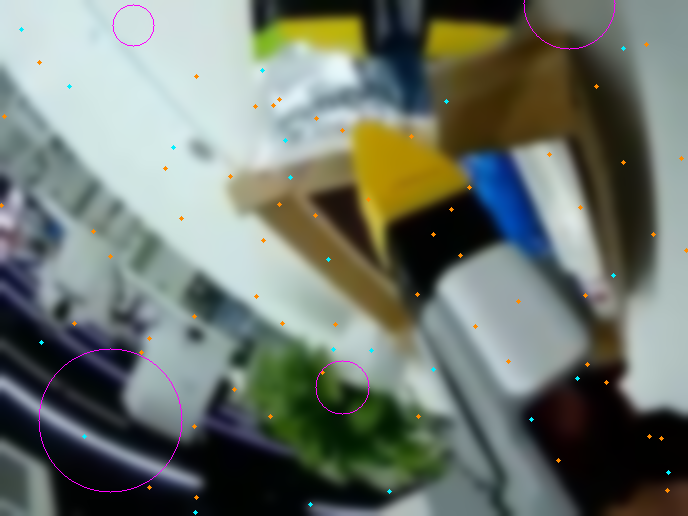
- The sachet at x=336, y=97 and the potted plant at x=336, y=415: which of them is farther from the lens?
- As for the sachet at x=336, y=97 and the potted plant at x=336, y=415, the farther away is the potted plant.
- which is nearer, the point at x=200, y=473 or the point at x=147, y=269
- Between the point at x=200, y=473 and the point at x=147, y=269, the lens is nearest to the point at x=147, y=269.
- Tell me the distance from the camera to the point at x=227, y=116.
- The estimated depth of the point at x=227, y=116 from the camera is 32.6 cm.
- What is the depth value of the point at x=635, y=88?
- The distance from the camera to the point at x=635, y=88 is 13.4 cm.
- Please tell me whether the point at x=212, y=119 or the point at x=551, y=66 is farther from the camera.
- Given the point at x=212, y=119 and the point at x=551, y=66, the farther one from the lens is the point at x=212, y=119.
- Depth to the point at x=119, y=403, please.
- The distance from the camera to the point at x=119, y=403 is 472.3 cm.
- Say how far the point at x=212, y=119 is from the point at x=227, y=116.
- The real-world distance between the point at x=212, y=119 and the point at x=227, y=116 is approximately 2.8 cm.
